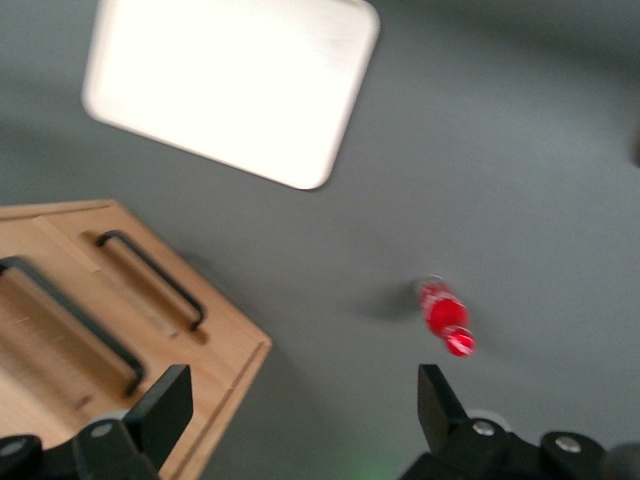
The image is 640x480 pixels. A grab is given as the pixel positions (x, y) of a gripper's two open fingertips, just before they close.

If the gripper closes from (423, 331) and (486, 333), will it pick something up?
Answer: Yes

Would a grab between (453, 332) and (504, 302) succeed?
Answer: No

